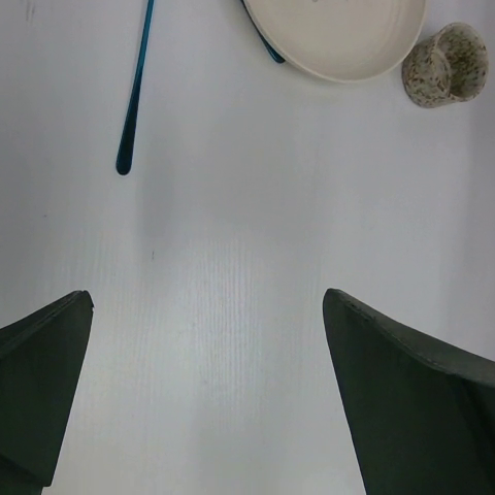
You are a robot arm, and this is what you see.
Scanning the camera image from right to left, does the cup show up later than the gripper? no
Suppose the picture is rotated 270 degrees counterclockwise. Is the plate near (338, 40) then in the top or bottom half? bottom
